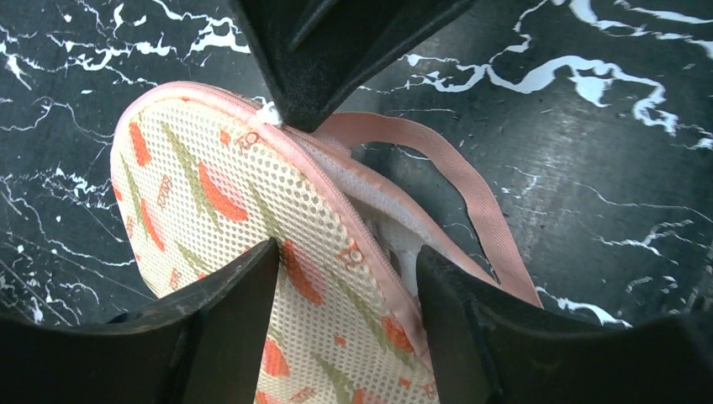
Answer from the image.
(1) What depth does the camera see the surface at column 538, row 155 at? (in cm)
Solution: Approx. 19.9 centimeters.
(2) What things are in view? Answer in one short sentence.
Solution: There is a patterned mesh pouch with a pink strap, black gripper parts, and a black surface with white veins.
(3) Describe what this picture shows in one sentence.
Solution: A black gripper is at a cream mesh pouch with an orange and green carrot-like print and pink trim, which lies partly open on a black surface with white marble-like veins.
